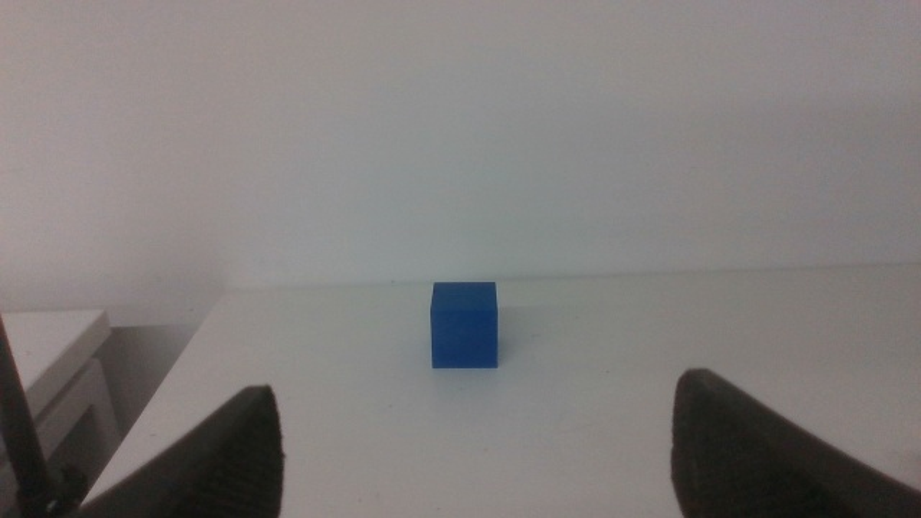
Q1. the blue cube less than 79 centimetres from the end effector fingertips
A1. yes

